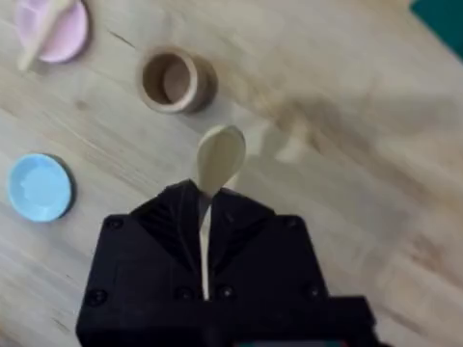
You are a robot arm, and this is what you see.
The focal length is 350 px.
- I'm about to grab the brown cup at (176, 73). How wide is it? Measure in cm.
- 5.5 centimeters.
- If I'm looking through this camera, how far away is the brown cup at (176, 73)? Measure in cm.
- 35.2 centimeters.
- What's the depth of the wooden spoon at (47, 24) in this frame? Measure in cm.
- 37.5 centimeters.
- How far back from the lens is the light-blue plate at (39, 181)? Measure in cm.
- 40.6 centimeters.
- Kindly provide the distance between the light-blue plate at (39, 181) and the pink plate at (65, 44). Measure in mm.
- 156 millimeters.
